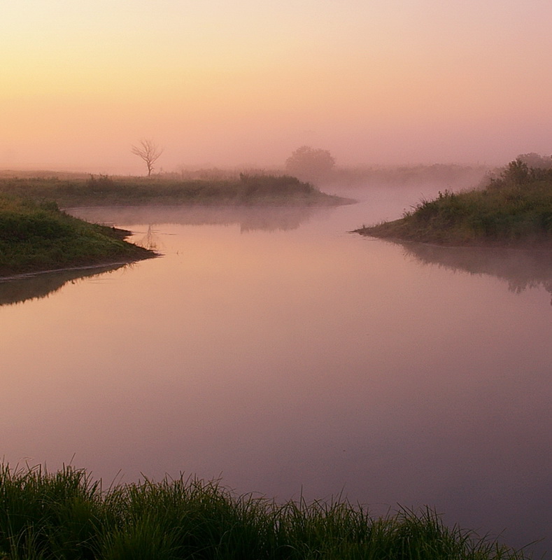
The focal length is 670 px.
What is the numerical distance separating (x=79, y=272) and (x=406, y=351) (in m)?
8.85

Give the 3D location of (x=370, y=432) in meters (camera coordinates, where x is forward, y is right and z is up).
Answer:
(5.45, 0.77, -1.24)

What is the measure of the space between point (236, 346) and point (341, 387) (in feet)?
6.44

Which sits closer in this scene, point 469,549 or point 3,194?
point 469,549

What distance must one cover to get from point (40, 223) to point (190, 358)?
9756 millimetres

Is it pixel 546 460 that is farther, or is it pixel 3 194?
pixel 3 194

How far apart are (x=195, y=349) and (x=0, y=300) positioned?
4.98m

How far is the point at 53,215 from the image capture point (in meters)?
17.6

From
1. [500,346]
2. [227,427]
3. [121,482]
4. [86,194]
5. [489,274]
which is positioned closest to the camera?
[121,482]

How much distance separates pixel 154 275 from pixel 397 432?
9579 mm

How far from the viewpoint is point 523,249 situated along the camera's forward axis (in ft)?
58.4

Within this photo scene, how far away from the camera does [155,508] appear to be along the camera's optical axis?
3.47 m

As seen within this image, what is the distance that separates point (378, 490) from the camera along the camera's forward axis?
452 centimetres

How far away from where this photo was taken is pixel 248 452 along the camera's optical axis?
16.7ft

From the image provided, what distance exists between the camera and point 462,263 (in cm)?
1614

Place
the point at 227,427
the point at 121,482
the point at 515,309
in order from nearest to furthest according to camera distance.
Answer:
the point at 121,482 < the point at 227,427 < the point at 515,309

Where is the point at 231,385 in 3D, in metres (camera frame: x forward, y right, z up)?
(6.70, -0.44, -1.06)

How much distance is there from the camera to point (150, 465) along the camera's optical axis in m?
4.86

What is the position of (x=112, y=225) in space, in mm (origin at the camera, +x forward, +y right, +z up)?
(26438, -6446, 2144)

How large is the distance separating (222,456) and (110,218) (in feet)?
89.6

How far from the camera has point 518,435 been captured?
539 cm

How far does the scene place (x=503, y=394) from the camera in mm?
6402

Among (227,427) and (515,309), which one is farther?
(515,309)
